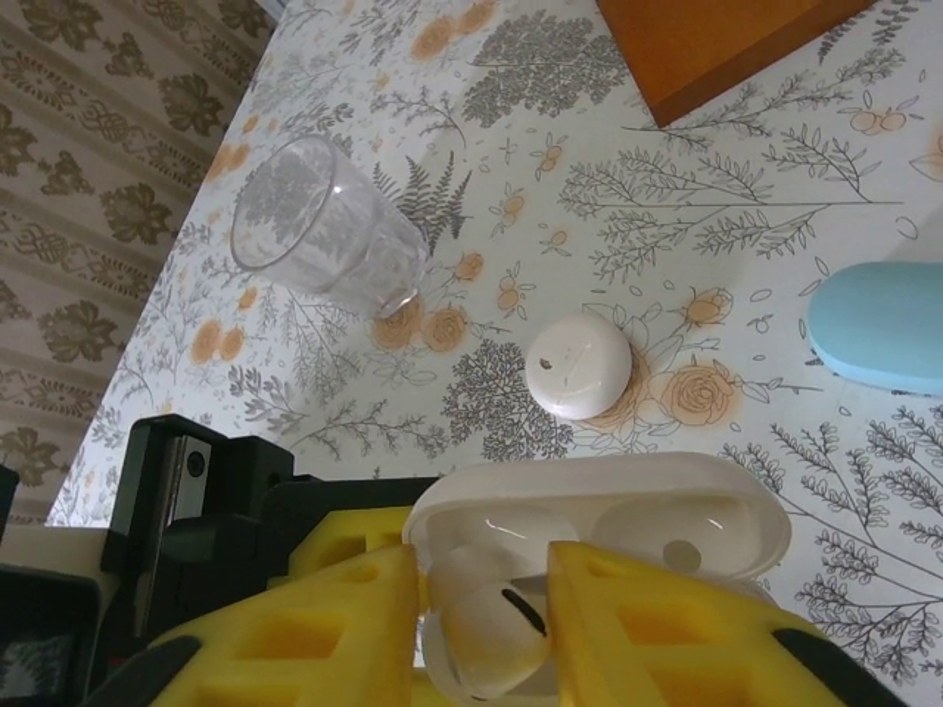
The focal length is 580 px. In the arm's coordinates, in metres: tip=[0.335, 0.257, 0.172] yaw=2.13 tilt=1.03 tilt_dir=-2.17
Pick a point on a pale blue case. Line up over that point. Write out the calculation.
Pale blue case: at (884, 327)
Where the gripper would land: (483, 572)
Error right in the image ~ 0.076 m
Error up in the image ~ 0.080 m
Image right, in the arm's axes = (cos(yaw), sin(yaw)) = (cos(2.13), sin(2.13)) = (-0.531, 0.848)
Image up, in the arm's axes = (-sin(yaw), cos(yaw)) = (-0.848, -0.531)
Move = error right * image right + error up * image up = 0.076 * (-0.531, 0.848) + 0.080 * (-0.848, -0.531) = (-0.108, 0.022) m
Target = tip + move = (0.335, 0.257) + (-0.108, 0.022) = (0.227, 0.279) m
Distance to move = sqrt((-0.108)**2 + 0.022**2) = 0.110 m
Lined up before the move (within 0.02 m)? 0.110 >= 0.02, so no
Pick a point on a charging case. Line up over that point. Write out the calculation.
Charging case: at (649, 516)
Where the gripper would land: (483, 572)
Error right in the image ~ 0.026 m
Error up in the image ~ 0.007 m
Image right, in the arm's axes = (cos(yaw), sin(yaw)) = (cos(2.13), sin(2.13)) = (-0.531, 0.848)
Image up, in the arm's axes = (-sin(yaw), cos(yaw)) = (-0.848, -0.531)
Move = error right * image right + error up * image up = 0.026 * (-0.531, 0.848) + 0.007 * (-0.848, -0.531) = (-0.020, 0.018) m
Target = tip + move = (0.335, 0.257) + (-0.020, 0.018) = (0.315, 0.275) m
Distance to move = sqrt((-0.020)**2 + 0.018**2) = 0.027 m
Lined up before the move (within 0.02 m)? 0.027 >= 0.02, so no
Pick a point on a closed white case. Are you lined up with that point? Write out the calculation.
Closed white case: at (579, 366)
Where the gripper would land: (483, 572)
Error right in the image ~ -0.034 m (measured in the arm's xy plane; from this camera angle, the point appears right of the landing spot)
Error up in the image ~ 0.098 m
Image right, in the arm's axes = (cos(yaw), sin(yaw)) = (cos(2.13), sin(2.13)) = (-0.531, 0.848)
Image up, in the arm's axes = (-sin(yaw), cos(yaw)) = (-0.848, -0.531)
Move = error right * image right + error up * image up = -0.034 * (-0.531, 0.848) + 0.098 * (-0.848, -0.531) = (-0.065, -0.081) m
Target = tip + move = (0.335, 0.257) + (-0.065, -0.081) = (0.270, 0.176) m
Distance to move = sqrt((-0.065)**2 + (-0.081)**2) = 0.104 m
Lined up (within 0.02 m)? 0.104 >= 0.02, so no
